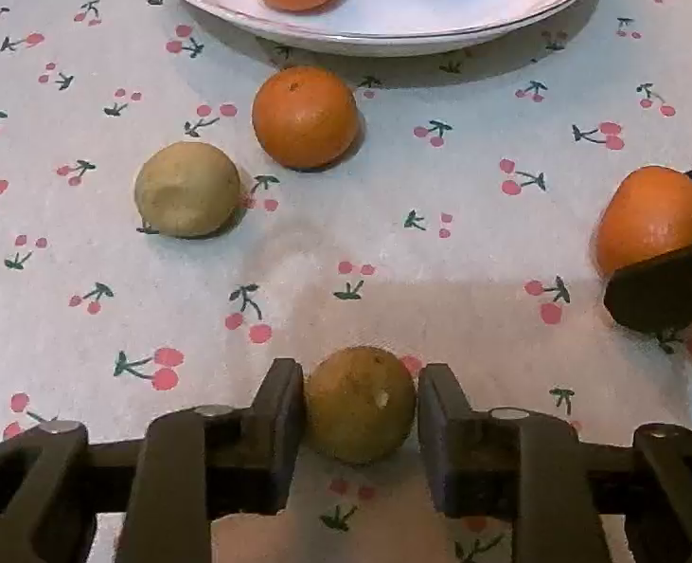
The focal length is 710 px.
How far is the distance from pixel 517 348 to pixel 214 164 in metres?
0.09

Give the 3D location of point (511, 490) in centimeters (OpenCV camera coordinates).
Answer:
(2.6, 3.4, 10.7)

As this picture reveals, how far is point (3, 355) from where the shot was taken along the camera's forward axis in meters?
0.17

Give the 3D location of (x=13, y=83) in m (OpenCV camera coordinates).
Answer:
(-0.122, -0.070, 0.230)

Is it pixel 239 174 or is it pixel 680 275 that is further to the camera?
pixel 239 174

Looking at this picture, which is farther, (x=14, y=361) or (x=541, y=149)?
(x=541, y=149)

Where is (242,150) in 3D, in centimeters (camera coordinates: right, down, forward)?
(-3.2, -4.0, 21.5)

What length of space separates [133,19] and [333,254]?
0.437ft

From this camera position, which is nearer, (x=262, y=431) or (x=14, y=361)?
(x=262, y=431)

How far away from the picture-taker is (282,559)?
0.15m

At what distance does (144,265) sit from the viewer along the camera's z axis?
192 millimetres

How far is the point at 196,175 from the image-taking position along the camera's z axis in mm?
183

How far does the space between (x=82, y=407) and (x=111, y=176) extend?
0.250 ft

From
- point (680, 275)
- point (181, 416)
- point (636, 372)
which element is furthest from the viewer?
point (636, 372)

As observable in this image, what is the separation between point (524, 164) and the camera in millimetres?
212

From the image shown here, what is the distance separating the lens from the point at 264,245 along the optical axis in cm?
19.7

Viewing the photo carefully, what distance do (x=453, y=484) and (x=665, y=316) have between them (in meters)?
0.08

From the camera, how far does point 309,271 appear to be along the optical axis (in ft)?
0.63

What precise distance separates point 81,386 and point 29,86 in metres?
0.12

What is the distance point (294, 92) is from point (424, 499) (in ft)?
0.38

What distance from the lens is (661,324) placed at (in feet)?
0.54

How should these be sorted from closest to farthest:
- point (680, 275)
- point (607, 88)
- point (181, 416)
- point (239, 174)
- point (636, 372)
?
1. point (181, 416)
2. point (680, 275)
3. point (636, 372)
4. point (239, 174)
5. point (607, 88)

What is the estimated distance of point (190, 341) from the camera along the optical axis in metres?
0.18
